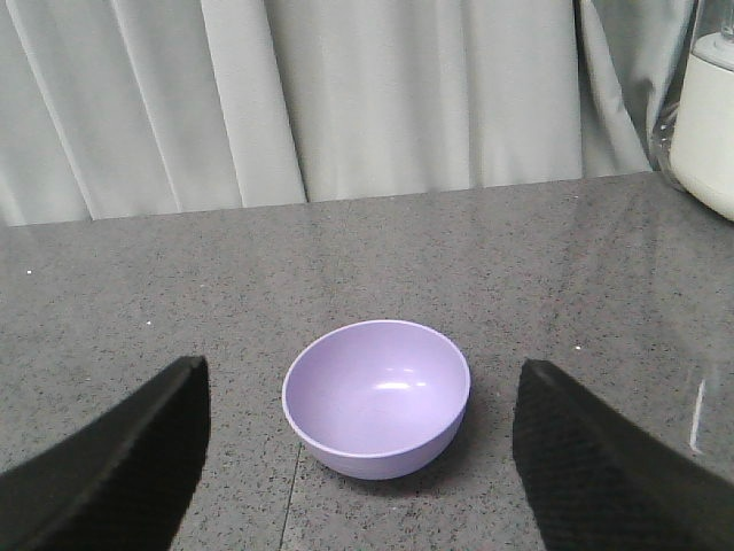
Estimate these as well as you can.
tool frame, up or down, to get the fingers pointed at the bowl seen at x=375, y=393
The gripper should go down.
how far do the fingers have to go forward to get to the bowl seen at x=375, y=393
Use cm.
About 28.1 centimeters, forward only.
